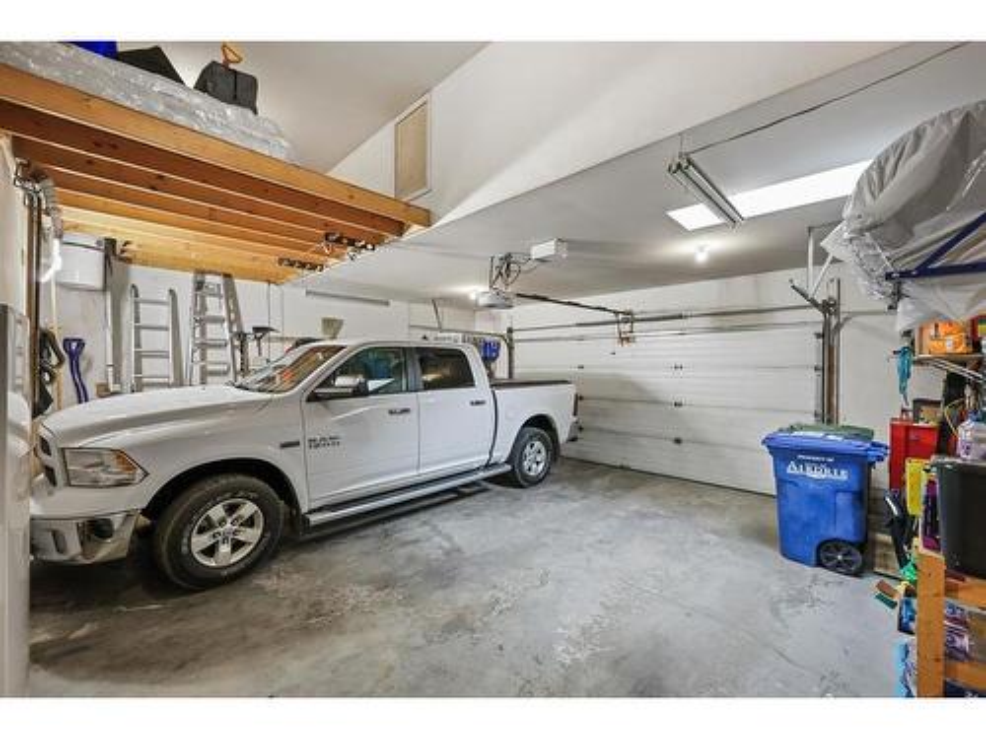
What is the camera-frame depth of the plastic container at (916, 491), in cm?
229.7
